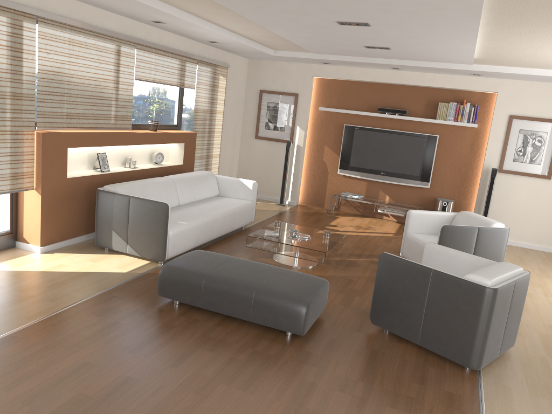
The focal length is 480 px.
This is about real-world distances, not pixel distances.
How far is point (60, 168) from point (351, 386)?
357cm

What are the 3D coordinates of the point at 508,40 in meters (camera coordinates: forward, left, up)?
(4.72, -2.30, 1.65)

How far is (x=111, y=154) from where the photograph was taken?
19.4 ft

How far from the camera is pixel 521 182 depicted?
7.38 m

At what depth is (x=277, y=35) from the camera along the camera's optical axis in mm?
6081

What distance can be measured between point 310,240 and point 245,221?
1479 millimetres

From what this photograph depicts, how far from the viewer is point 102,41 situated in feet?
17.1

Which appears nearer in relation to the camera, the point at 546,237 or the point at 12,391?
the point at 12,391

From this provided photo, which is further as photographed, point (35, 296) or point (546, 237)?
point (546, 237)

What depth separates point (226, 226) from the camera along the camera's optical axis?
5955 millimetres

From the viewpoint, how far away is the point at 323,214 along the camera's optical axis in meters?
8.26

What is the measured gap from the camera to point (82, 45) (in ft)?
16.2

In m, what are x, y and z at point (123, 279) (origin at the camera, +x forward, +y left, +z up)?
(4.36, 1.40, -0.66)

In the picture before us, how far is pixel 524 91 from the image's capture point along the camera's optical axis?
719cm

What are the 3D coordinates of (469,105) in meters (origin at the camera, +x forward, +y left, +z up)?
(7.55, -3.05, 1.60)

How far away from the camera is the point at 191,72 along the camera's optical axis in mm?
6953

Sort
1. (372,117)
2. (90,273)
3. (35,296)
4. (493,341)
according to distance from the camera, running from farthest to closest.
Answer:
(372,117), (90,273), (35,296), (493,341)

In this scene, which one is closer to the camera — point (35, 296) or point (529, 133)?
point (35, 296)

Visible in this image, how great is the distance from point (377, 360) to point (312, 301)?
24.3 inches

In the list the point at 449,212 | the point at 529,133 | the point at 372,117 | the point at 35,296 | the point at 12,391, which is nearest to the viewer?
the point at 12,391

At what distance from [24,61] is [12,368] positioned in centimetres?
284

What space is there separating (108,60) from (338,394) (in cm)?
432

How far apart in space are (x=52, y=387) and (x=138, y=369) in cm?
49
